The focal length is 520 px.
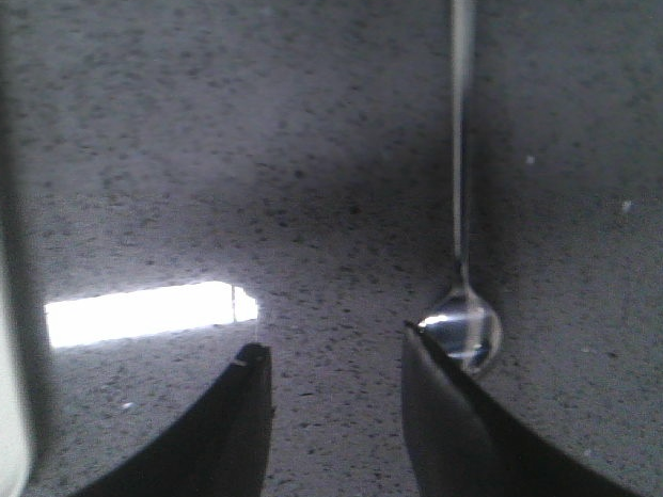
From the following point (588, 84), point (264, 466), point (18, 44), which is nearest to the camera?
point (264, 466)

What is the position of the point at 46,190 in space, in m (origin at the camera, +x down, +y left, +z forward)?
(-0.022, 0.109, 0.201)

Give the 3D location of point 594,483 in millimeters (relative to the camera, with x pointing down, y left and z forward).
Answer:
(28, -31, 64)

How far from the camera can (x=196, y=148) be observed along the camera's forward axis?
20.5cm

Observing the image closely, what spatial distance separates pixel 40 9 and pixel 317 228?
13.1 cm

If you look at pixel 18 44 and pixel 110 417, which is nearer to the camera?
pixel 18 44

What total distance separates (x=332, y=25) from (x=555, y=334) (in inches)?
6.23

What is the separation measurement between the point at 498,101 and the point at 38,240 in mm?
189

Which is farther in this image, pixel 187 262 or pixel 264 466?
pixel 187 262

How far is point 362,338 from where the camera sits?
0.221 meters

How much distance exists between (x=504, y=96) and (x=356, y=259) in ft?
0.292

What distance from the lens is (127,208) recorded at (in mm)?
206

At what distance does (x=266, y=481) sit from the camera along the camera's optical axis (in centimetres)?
22.7

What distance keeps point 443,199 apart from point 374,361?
73 mm

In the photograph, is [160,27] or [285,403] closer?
[160,27]

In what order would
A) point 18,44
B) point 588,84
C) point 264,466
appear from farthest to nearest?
point 588,84
point 18,44
point 264,466

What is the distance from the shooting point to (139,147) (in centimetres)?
20.3

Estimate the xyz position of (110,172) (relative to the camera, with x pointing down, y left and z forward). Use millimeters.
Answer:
(-29, 85, 203)

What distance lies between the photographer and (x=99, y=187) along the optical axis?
0.203 meters

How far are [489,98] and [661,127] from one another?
0.074 m

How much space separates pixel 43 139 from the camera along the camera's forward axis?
19.9 cm

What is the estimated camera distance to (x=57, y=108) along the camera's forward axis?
0.198 m

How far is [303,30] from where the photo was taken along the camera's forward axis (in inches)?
7.97
